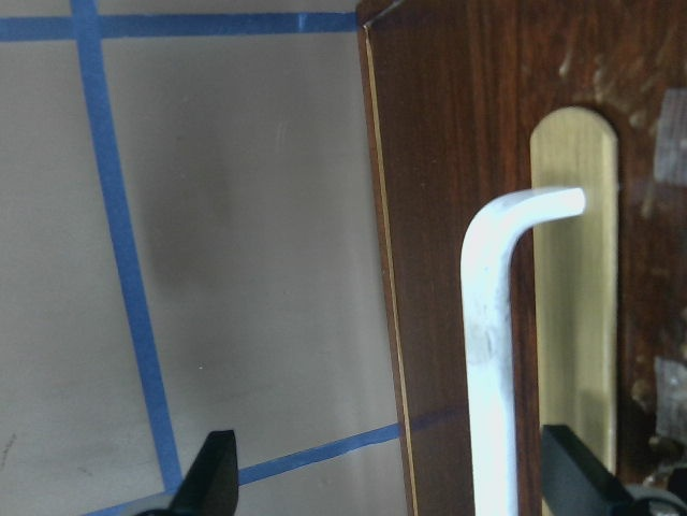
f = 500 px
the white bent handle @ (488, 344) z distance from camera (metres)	0.132
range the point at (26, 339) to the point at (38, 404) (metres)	0.034
